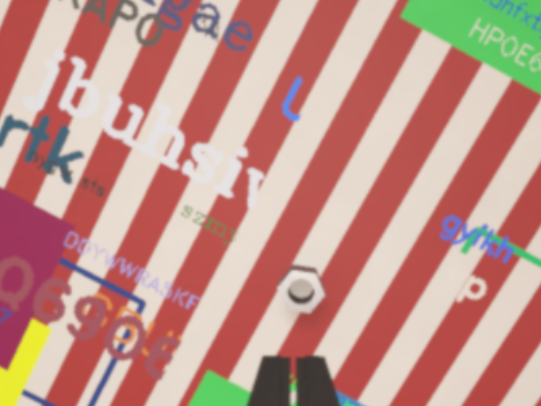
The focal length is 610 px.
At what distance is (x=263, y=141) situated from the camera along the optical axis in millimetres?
234

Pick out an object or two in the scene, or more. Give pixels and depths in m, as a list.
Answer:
- nut (300, 302): 0.237 m

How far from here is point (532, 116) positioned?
22.5 centimetres

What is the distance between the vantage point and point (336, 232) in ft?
0.780

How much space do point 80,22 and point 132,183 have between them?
0.063m

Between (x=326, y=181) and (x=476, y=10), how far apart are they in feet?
0.271

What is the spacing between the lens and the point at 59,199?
24.3 cm

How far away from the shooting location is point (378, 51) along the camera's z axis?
0.225 meters

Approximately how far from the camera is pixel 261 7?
225 millimetres

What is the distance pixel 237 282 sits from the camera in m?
0.244

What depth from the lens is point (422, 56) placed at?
0.224 meters

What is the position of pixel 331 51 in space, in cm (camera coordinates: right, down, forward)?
(2.3, -5.6, 22.6)

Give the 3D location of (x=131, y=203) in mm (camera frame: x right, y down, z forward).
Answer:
(-55, 0, 241)
